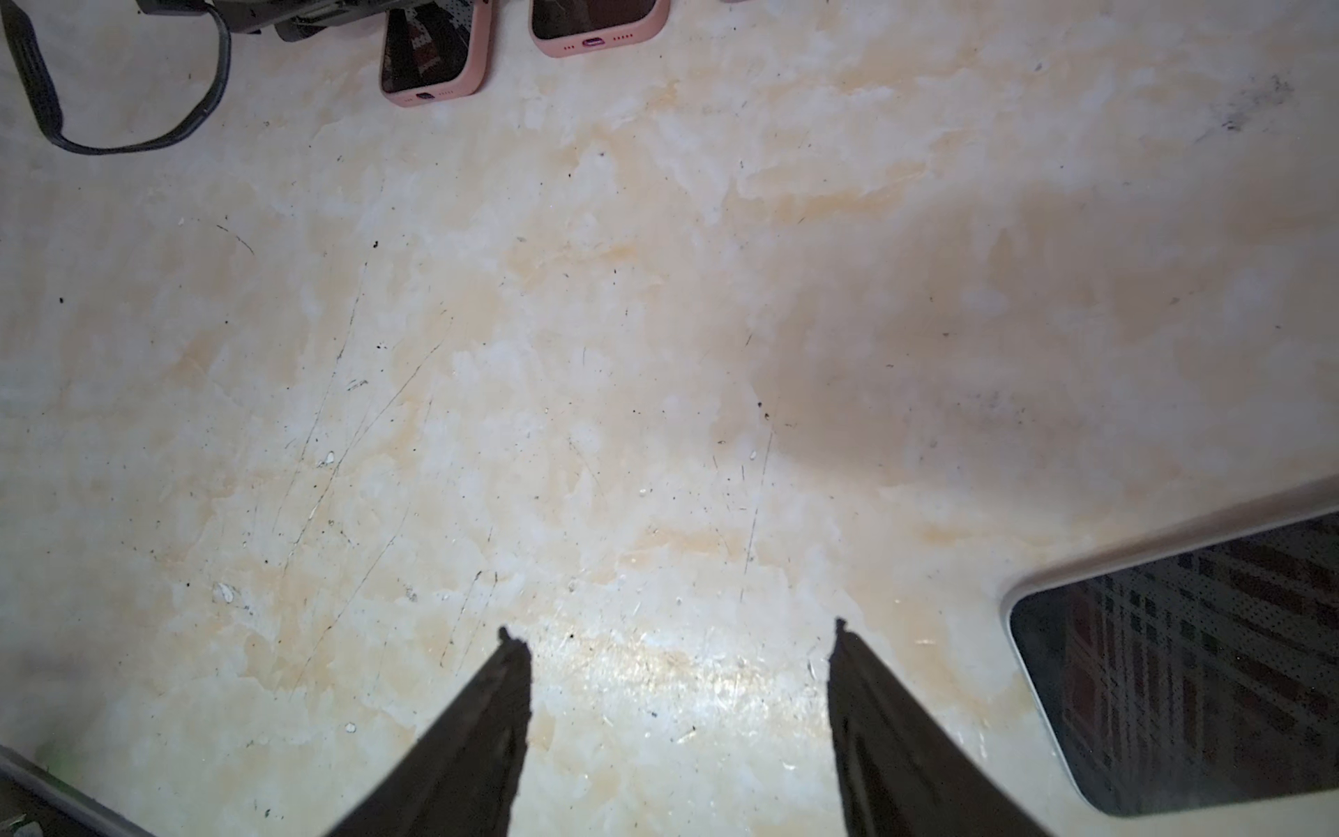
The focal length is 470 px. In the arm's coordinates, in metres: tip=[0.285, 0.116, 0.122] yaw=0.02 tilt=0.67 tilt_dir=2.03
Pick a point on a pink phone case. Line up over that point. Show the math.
Pink phone case: pixel (639, 30)
Spot straight below the gripper: (755, 569)
Gap right in the image ≈ -0.046 m
Gap up in the image ≈ 0.234 m
Image right, in the arm's axes = (cos(yaw), sin(yaw)) = (cos(0.02), sin(0.02)) = (1.000, 0.020)
Image up, in the arm's axes = (-sin(yaw), cos(yaw)) = (-0.020, 1.000)
Move = gap right * image right + gap up * image up = -0.046 * (1.000, 0.020) + 0.234 * (-0.020, 1.000) = (-0.051, 0.233) m
New position = tip + move = (0.285, 0.116) + (-0.051, 0.233) = (0.234, 0.349) m
Distance to move = sqrt((-0.051)^2 + 0.233^2) = 0.239 m
Lined up already (within 0.02 m)? 0.239 >= 0.02, so no
